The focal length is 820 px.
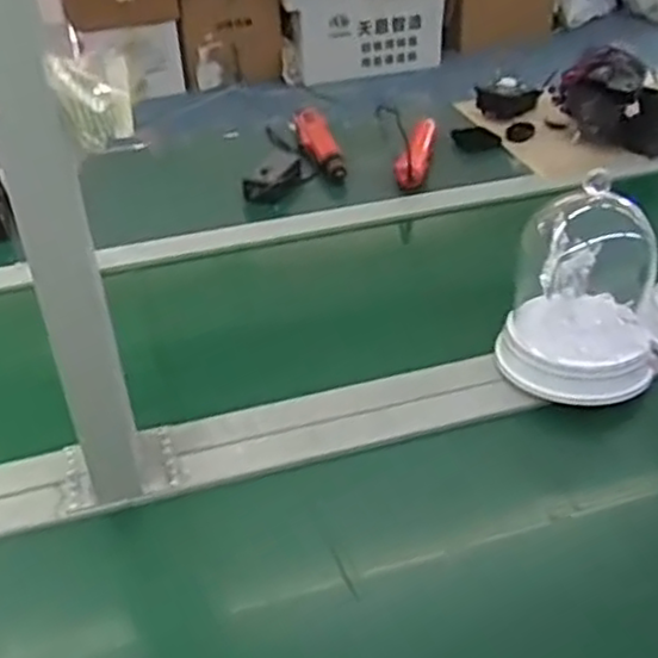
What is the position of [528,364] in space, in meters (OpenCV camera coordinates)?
(0.196, 0.034, 0.805)

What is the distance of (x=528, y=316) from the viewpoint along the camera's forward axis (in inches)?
32.09

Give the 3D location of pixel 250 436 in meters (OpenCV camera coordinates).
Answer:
(-0.074, 0.102, 0.785)

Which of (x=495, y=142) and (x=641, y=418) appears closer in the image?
(x=641, y=418)

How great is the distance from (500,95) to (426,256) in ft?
0.940

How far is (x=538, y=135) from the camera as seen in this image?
1.281 m

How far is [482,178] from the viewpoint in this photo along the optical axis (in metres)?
1.232

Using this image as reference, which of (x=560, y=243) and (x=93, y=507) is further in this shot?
(x=560, y=243)

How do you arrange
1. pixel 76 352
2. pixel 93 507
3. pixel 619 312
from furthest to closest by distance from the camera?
pixel 619 312, pixel 93 507, pixel 76 352

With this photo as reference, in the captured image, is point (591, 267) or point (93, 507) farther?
point (591, 267)

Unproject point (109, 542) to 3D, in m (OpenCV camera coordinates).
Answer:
(-0.208, 0.202, 0.782)

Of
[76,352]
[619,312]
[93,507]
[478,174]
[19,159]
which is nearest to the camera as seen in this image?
[19,159]

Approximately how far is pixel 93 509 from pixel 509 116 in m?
0.949

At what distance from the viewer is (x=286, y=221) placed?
1056 millimetres

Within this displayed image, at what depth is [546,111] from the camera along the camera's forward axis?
130.4 centimetres

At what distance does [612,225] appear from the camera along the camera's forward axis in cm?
77.4

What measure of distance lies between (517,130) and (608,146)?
0.138 meters

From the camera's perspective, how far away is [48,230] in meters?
0.560

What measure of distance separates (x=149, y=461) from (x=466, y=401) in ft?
1.016

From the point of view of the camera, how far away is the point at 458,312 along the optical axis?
1257 millimetres

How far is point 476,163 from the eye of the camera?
1256 millimetres

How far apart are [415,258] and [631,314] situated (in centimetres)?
47.2

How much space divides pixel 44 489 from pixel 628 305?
581 millimetres
